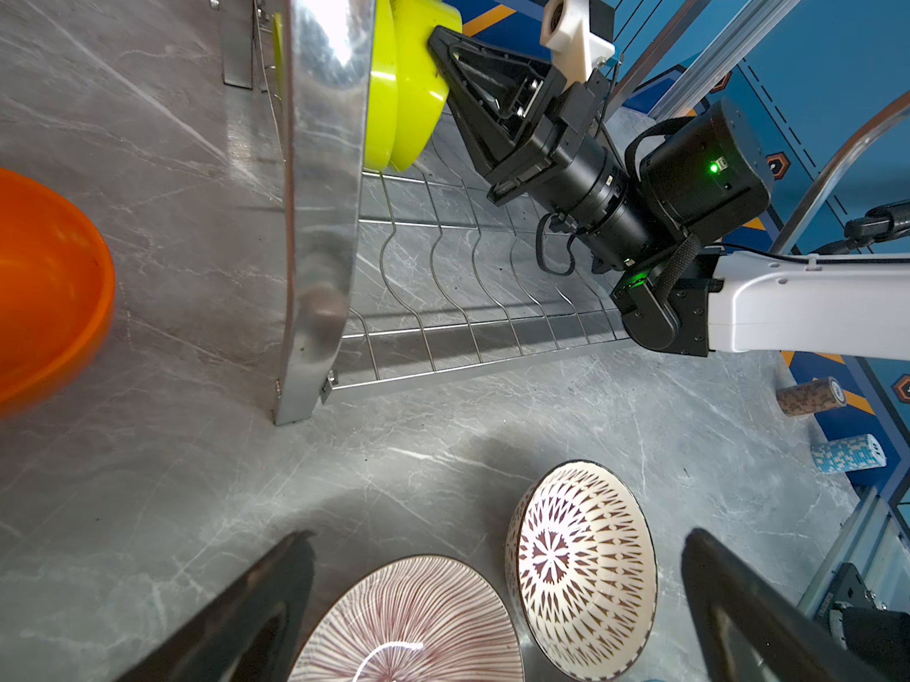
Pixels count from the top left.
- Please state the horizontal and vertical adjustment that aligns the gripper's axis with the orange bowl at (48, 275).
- 0.213 m left; 0.030 m up
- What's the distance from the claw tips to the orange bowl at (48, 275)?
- approximately 0.242 m
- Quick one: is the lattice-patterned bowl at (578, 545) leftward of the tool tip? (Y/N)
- N
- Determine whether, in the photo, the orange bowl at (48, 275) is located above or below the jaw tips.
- above
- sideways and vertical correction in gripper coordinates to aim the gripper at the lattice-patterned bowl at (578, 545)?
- 0.058 m right; 0.175 m down
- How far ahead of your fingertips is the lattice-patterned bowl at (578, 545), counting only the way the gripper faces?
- approximately 0.127 m
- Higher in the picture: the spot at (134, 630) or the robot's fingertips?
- the robot's fingertips
